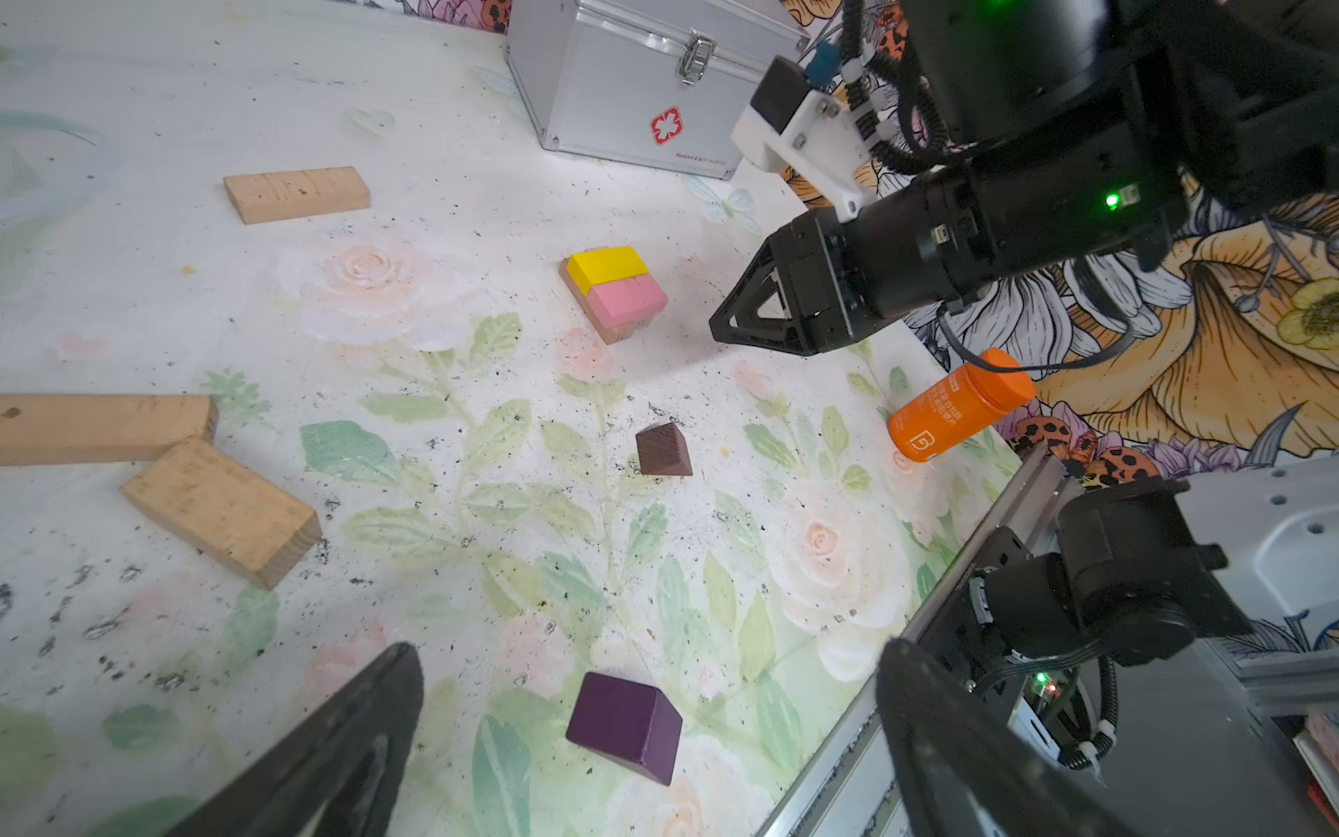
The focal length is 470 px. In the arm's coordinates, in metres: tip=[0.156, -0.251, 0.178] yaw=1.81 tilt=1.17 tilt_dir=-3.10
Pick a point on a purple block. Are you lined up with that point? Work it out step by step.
Purple block: at (625, 722)
Spot straight below the gripper: (497, 743)
Gap right in the picture ≈ 0.052 m
Gap up in the picture ≈ 0.007 m
Picture right, in the arm's axes = (cos(yaw), sin(yaw)) = (cos(1.81), sin(1.81)) = (-0.237, 0.972)
Picture up, in the arm's axes = (-sin(yaw), cos(yaw)) = (-0.972, -0.237)
Move = gap right × picture right + gap up × picture up = 0.052 × (-0.237, 0.972) + 0.007 × (-0.972, -0.237) = (-0.019, 0.049) m
New position = tip + move = (0.156, -0.251) + (-0.019, 0.049) = (0.137, -0.202) m
Distance to move = √((-0.019)² + 0.049²) = 0.053 m
Lined up (within 0.02 m)? 0.053 ≥ 0.02, so no
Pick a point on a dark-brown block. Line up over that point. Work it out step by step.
Dark-brown block: at (662, 446)
Spot straight below the gripper: (497, 743)
Gap right in the picture ≈ 0.078 m
Gap up in the picture ≈ 0.158 m
Picture right, in the arm's axes = (cos(yaw), sin(yaw)) = (cos(1.81), sin(1.81)) = (-0.237, 0.972)
Picture up, in the arm's axes = (-sin(yaw), cos(yaw)) = (-0.972, -0.237)
Move = gap right × picture right + gap up × picture up = 0.078 × (-0.237, 0.972) + 0.158 × (-0.972, -0.237) = (-0.172, 0.038) m
New position = tip + move = (0.156, -0.251) + (-0.172, 0.038) = (-0.016, -0.213) m
Distance to move = √((-0.172)² + 0.038²) = 0.176 m
Already lined up (within 0.02 m)? 0.176 ≥ 0.02, so no
